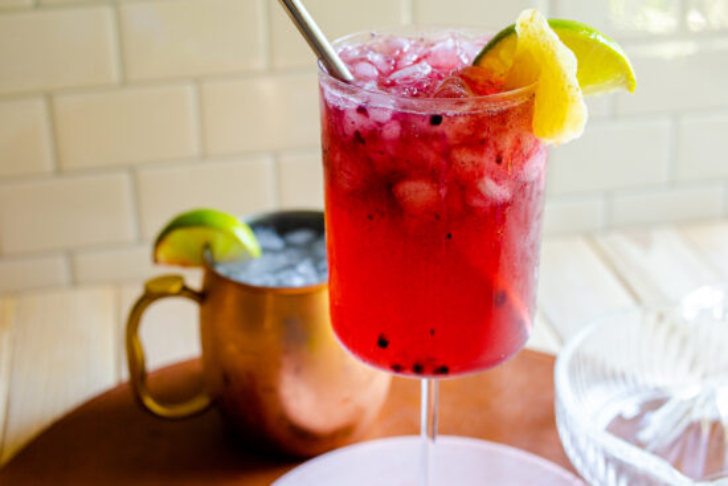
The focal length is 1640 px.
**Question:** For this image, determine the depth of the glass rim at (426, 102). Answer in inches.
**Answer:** ~23.5 in

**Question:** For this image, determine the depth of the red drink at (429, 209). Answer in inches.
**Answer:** ~24.3 in

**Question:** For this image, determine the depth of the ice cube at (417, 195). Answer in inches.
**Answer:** ~24.2 in

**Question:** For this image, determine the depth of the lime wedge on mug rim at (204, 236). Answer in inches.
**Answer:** ~29.4 in

